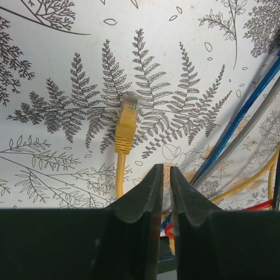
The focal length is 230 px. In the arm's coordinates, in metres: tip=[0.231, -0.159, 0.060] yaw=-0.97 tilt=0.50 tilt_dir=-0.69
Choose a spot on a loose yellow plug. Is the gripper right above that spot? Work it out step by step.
Loose yellow plug: pixel (126, 118)
Spot straight below the gripper: (140, 131)
Error right in the picture ≈ -0.012 m
Error up in the picture ≈ 0.023 m
Picture right, in the arm's axes = (cos(yaw), sin(yaw)) = (cos(-0.97), sin(-0.97)) = (0.565, -0.825)
Picture up, in the arm's axes = (-sin(yaw), cos(yaw)) = (0.825, 0.565)
Move = error right × picture right + error up × picture up = -0.012 × (0.565, -0.825) + 0.023 × (0.825, 0.565) = (0.012, 0.023) m
Goal = tip + move = (0.231, -0.159) + (0.012, 0.023) = (0.243, -0.136) m
Length of the move = √(0.012² + 0.023²) = 0.026 m
Lined up (within 0.02 m)? 0.026 ≥ 0.02, so no
